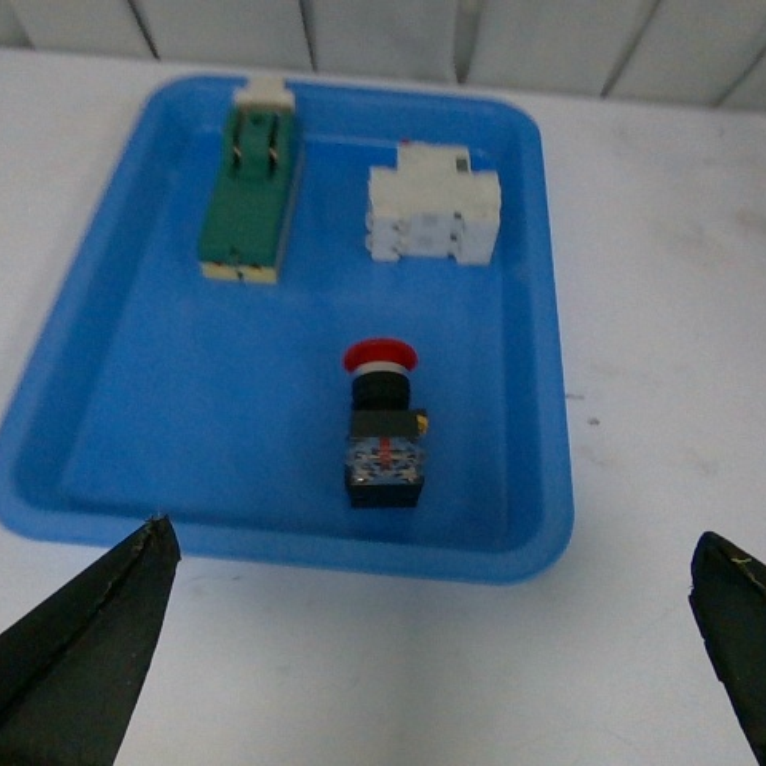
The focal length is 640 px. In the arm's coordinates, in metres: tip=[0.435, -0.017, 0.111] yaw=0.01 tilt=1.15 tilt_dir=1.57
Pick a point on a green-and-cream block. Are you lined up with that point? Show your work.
Green-and-cream block: pixel (246, 184)
Where the gripper would land if lowered straight down: (361, 722)
Gap right in the image ≈ -0.077 m
Gap up in the image ≈ 0.286 m
Image right, in the arm's axes = (cos(yaw), sin(yaw)) = (cos(0.01), sin(0.01)) = (1.000, 0.010)
Image up, in the arm's axes = (-sin(yaw), cos(yaw)) = (-0.010, 1.000)
Move = gap right * image right + gap up * image up = -0.077 * (1.000, 0.010) + 0.286 * (-0.010, 1.000) = (-0.080, 0.285) m
Goal = tip + move = (0.435, -0.017) + (-0.080, 0.285) = (0.355, 0.268) m
Distance to move = sqrt((-0.080)^2 + 0.285^2) = 0.296 m
Lined up (within 0.02 m)? 0.296 >= 0.02, so no
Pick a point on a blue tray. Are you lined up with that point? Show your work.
Blue tray: pixel (160, 399)
Where the gripper would land if lowered straight down: (361, 722)
Gap right in the image ≈ -0.110 m
Gap up in the image ≈ 0.152 m
Image right, in the arm's axes = (cos(yaw), sin(yaw)) = (cos(0.01), sin(0.01)) = (1.000, 0.010)
Image up, in the arm's axes = (-sin(yaw), cos(yaw)) = (-0.010, 1.000)
Move = gap right * image right + gap up * image up = -0.110 * (1.000, 0.010) + 0.152 * (-0.010, 1.000) = (-0.112, 0.151) m
Goal = tip + move = (0.435, -0.017) + (-0.112, 0.151) = (0.323, 0.134) m
Distance to move = sqrt((-0.112)^2 + 0.151^2) = 0.188 m
Lined up (within 0.02 m)? 0.188 >= 0.02, so no
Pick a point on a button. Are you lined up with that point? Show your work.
Button: pixel (383, 423)
Where the gripper would land if lowered straight down: (361, 722)
Gap right in the image ≈ 0.006 m
Gap up in the image ≈ 0.120 m
Image right, in the arm's axes = (cos(yaw), sin(yaw)) = (cos(0.01), sin(0.01)) = (1.000, 0.010)
Image up, in the arm's axes = (-sin(yaw), cos(yaw)) = (-0.010, 1.000)
Move = gap right * image right + gap up * image up = 0.006 * (1.000, 0.010) + 0.120 * (-0.010, 1.000) = (0.005, 0.120) m
Goal = tip + move = (0.435, -0.017) + (0.005, 0.120) = (0.440, 0.103) m
Distance to move = sqrt(0.005^2 + 0.120^2) = 0.120 m
Lined up (within 0.02 m)? 0.120 >= 0.02, so no
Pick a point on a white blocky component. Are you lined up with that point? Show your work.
White blocky component: pixel (433, 205)
Where the gripper would land if lowered straight down: (361, 722)
Gap right in the image ≈ 0.036 m
Gap up in the image ≈ 0.267 m
Image right, in the arm's axes = (cos(yaw), sin(yaw)) = (cos(0.01), sin(0.01)) = (1.000, 0.010)
Image up, in the arm's axes = (-sin(yaw), cos(yaw)) = (-0.010, 1.000)
Move = gap right * image right + gap up * image up = 0.036 * (1.000, 0.010) + 0.267 * (-0.010, 1.000) = (0.033, 0.267) m
Goal = tip + move = (0.435, -0.017) + (0.033, 0.267) = (0.468, 0.250) m
Distance to move = sqrt(0.033^2 + 0.267^2) = 0.269 m
Lined up (within 0.02 m)? 0.269 >= 0.02, so no
